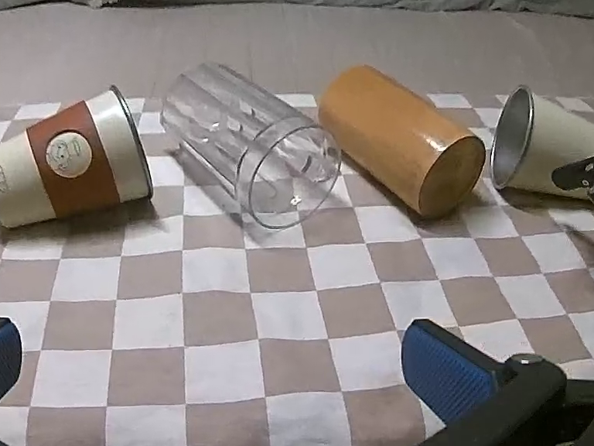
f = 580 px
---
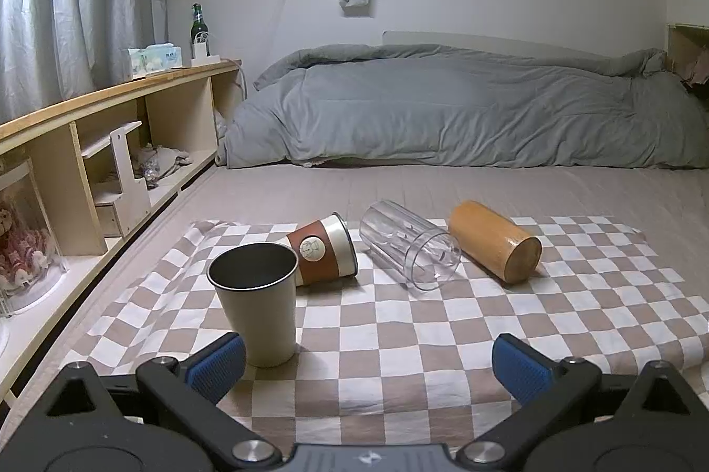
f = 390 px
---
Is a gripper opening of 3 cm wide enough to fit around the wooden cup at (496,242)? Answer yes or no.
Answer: no
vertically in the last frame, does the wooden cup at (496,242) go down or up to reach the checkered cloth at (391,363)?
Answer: down
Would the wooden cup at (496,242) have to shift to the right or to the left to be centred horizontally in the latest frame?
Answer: left
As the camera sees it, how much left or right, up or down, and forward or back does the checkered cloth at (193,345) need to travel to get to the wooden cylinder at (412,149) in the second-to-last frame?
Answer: right 14.4 cm, up 11.1 cm and forward 6.6 cm
